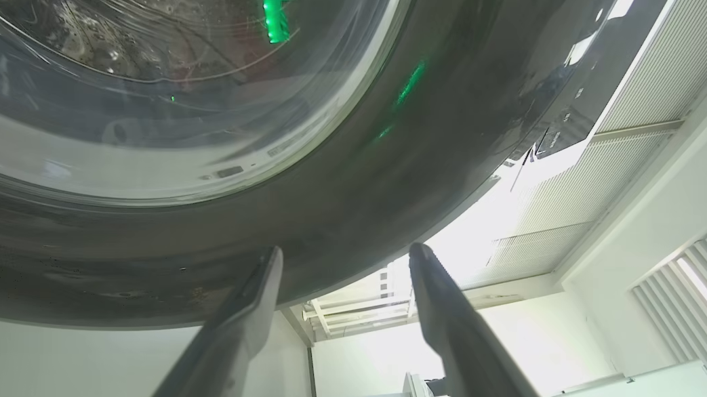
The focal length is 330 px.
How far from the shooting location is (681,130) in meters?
1.67

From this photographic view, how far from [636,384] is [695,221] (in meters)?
1.06

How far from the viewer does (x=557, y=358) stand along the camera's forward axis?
93.26 inches

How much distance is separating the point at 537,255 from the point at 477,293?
57.5cm

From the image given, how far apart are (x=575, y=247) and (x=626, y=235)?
0.40 metres

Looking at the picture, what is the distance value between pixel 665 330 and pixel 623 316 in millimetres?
277

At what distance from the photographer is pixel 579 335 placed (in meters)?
2.45

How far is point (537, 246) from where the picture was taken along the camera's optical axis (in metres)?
2.45

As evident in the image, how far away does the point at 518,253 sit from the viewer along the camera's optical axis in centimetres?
248.3

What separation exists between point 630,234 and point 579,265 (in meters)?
0.49

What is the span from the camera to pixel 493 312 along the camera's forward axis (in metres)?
2.64

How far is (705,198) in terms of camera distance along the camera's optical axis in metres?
1.64

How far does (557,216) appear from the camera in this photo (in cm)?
219.2

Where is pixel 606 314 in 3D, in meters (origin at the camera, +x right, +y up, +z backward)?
(1.816, -0.831, -2.361)

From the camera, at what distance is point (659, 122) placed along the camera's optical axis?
1.67 metres

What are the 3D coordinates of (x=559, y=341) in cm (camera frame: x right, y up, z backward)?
(152.2, -106.1, -243.6)

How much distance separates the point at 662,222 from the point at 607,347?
42.04 inches

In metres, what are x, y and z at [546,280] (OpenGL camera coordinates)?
(1.609, -0.685, -2.778)
